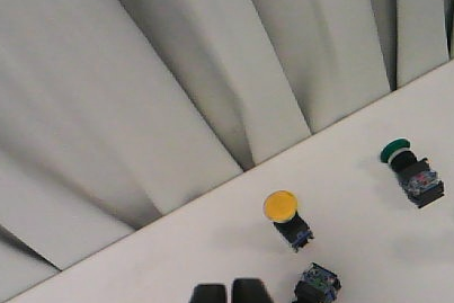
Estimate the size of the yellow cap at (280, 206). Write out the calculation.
True size ≈ 3.6 cm
Opposite edges: (280, 190), (280, 222)
Size in pixels = 222 − 190 = 32 px
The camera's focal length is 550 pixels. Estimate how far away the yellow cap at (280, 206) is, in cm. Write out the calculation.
Depth = focal length × true size / size in pixels = 550 × 3.6 / 32 = 61.9 cm
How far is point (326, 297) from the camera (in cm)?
58.2
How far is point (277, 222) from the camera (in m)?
0.608
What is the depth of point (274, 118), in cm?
68.8
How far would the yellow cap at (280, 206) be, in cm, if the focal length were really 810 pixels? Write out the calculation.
Depth = focal length × true size / size in pixels = 810 × 3.6 / 32 = 91.1 cm
